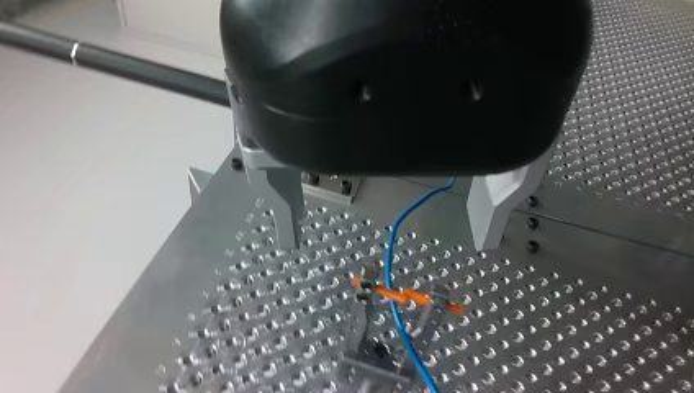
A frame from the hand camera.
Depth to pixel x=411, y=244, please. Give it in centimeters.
About 41.3 centimeters.
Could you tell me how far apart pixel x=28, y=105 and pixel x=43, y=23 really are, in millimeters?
About 478 millimeters.
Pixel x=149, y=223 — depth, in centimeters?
About 134.1 centimeters.
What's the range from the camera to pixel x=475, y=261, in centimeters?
About 40.9 centimeters.
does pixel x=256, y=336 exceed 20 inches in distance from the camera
No.
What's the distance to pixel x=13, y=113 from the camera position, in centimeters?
About 157.5 centimeters.
